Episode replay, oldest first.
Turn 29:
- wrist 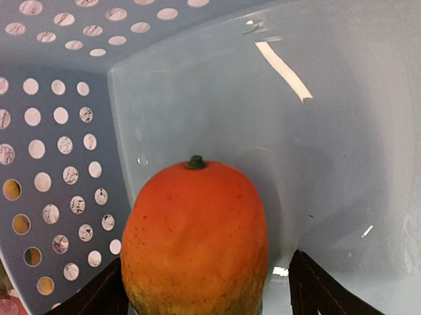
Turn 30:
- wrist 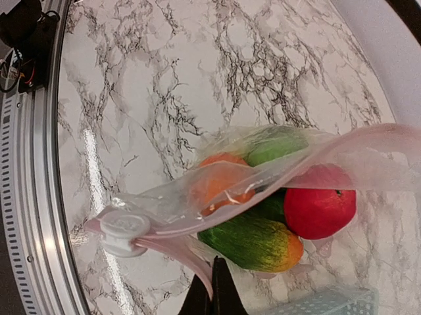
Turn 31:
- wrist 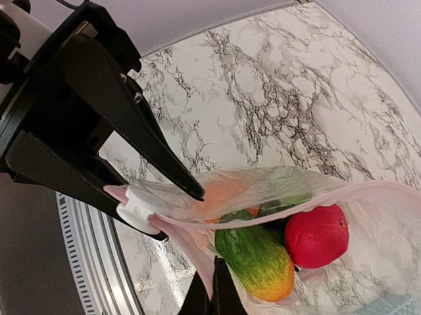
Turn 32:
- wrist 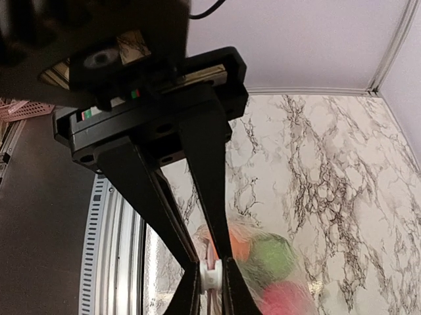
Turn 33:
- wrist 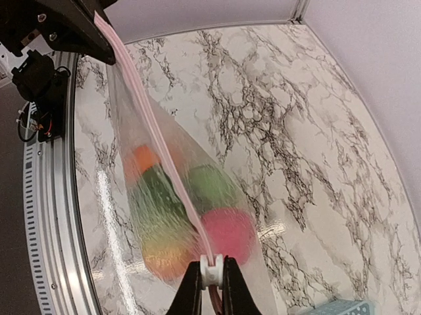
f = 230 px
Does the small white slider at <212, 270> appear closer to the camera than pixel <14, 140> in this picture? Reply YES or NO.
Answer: YES
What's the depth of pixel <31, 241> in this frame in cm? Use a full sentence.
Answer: The range from the camera to pixel <31, 241> is 33.0 centimeters.
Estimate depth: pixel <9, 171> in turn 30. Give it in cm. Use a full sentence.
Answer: Pixel <9, 171> in turn 30 is at a depth of 29.1 centimeters.
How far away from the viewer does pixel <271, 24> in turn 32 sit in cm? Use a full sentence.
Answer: Pixel <271, 24> in turn 32 sits 47.9 centimeters from the camera.
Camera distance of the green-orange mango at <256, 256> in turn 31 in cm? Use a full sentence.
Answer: Relative to the camera, the green-orange mango at <256, 256> in turn 31 sits at a depth of 20.4 centimeters.
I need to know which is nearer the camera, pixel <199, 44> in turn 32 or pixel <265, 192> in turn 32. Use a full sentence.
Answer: Weighing pixel <199, 44> in turn 32 against pixel <265, 192> in turn 32 for camera distance, the nearer is pixel <265, 192> in turn 32.
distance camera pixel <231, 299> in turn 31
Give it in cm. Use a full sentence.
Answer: Along the camera's viewing axis, pixel <231, 299> in turn 31 is 6.3 centimeters out.
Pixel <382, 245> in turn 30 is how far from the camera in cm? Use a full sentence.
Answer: Pixel <382, 245> in turn 30 appears at a camera distance of 33.6 centimeters.
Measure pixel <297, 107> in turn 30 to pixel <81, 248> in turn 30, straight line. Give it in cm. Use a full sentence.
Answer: In the real scene, pixel <297, 107> in turn 30 and pixel <81, 248> in turn 30 are separated by 42.4 centimeters, point to point.
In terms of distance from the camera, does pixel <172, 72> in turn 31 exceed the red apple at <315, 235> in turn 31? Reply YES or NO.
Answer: YES
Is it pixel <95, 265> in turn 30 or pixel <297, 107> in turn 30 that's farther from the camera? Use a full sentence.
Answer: Of pixel <95, 265> in turn 30 and pixel <297, 107> in turn 30, the one sitting further away is pixel <297, 107> in turn 30.
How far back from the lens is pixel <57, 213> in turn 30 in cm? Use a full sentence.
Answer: The range from the camera to pixel <57, 213> in turn 30 is 29.0 centimeters.
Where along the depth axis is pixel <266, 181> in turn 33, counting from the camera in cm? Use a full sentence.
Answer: The camera is separated from pixel <266, 181> in turn 33 by 40.3 centimeters.
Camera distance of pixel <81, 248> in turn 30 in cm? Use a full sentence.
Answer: Pixel <81, 248> in turn 30 sits 28.3 centimeters from the camera.
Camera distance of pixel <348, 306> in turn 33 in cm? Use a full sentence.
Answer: Pixel <348, 306> in turn 33 is at a depth of 25.2 centimeters.
